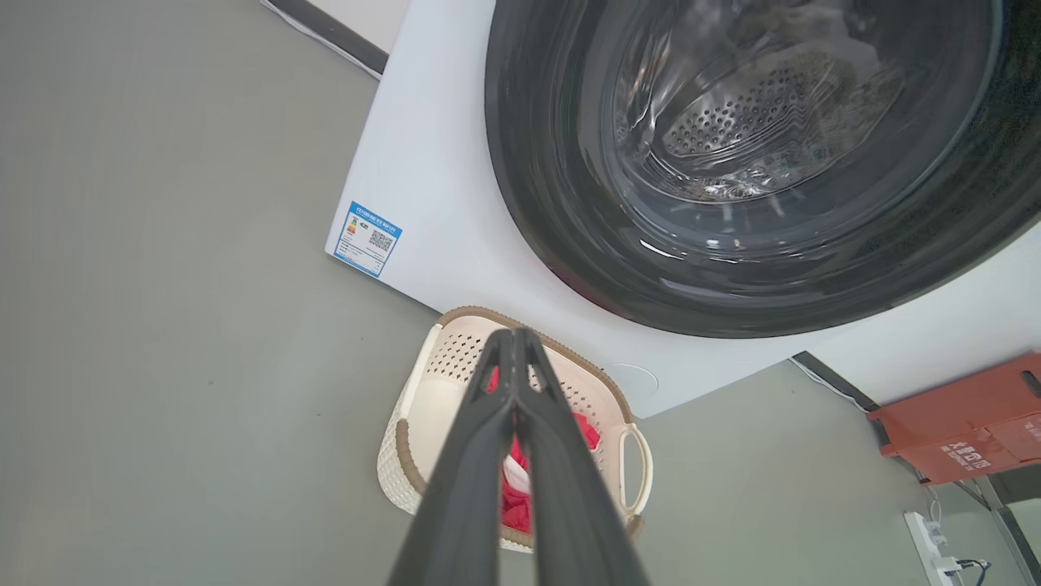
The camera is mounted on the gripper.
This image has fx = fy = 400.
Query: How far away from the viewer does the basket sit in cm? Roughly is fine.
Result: About 57 cm
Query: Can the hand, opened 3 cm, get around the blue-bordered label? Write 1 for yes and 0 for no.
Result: 0
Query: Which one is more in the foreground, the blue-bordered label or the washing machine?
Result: The washing machine
